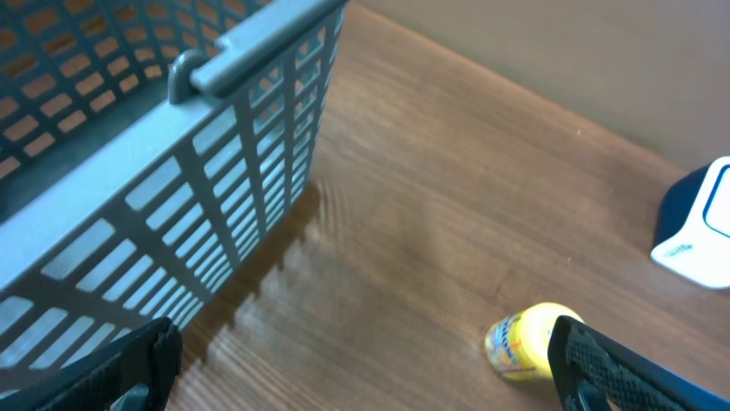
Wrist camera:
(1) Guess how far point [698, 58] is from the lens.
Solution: ~43.5 centimetres
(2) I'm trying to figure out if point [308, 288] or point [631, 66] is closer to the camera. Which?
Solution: point [308, 288]
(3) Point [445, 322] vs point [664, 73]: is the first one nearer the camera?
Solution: yes
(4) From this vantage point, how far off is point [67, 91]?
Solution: ~35.1 centimetres
